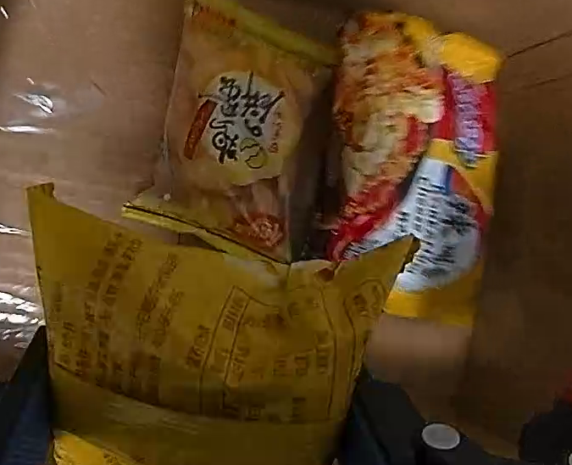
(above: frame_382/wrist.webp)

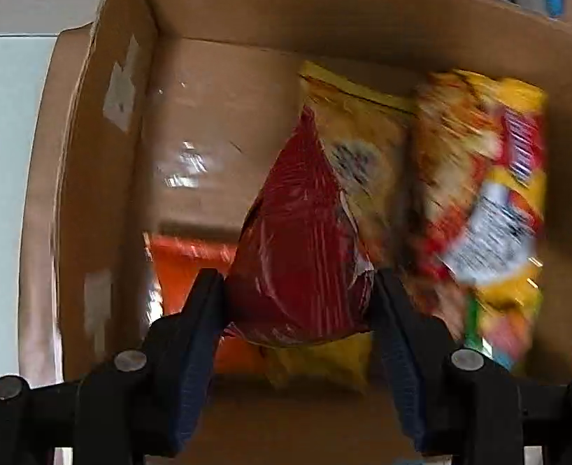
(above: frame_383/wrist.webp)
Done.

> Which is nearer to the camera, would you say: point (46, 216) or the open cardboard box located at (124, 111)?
open cardboard box located at (124, 111)
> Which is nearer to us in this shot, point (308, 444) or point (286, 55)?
point (308, 444)
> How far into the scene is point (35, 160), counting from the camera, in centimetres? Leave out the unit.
27.0
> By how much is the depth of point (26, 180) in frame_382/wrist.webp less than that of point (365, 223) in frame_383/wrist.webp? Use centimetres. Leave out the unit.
4.4
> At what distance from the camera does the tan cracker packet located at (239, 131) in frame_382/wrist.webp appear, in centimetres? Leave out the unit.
22.7
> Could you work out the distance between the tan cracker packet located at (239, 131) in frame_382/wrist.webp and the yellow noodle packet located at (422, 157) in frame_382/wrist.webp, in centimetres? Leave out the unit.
9.4
